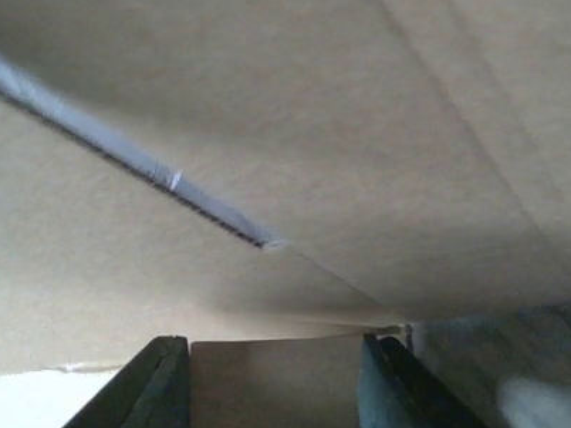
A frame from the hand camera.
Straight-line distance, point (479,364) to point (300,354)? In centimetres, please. approx. 3 cm
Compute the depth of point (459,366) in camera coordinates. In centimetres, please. approx. 10 cm
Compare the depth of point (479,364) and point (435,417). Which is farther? point (479,364)
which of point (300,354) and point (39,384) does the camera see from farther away point (39,384)
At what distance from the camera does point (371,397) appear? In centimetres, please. approx. 9 cm
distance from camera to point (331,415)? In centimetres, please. approx. 10 cm
